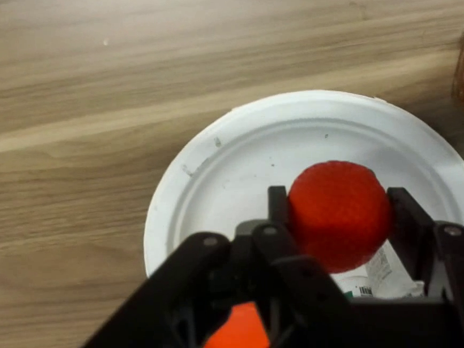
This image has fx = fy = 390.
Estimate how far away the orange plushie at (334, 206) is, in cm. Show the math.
Real size ≈ 4.4 cm
Endpoints: (313, 165), (365, 263)
Apparent size = √((365 − 313)² + (263 − 165)²) = 111 px
Depth = focal length × real size ÷ apparent size = 390 × 4.4 ÷ 111 = 15.5 cm
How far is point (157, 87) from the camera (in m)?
0.241
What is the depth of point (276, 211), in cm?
14.2
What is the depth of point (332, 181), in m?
0.153
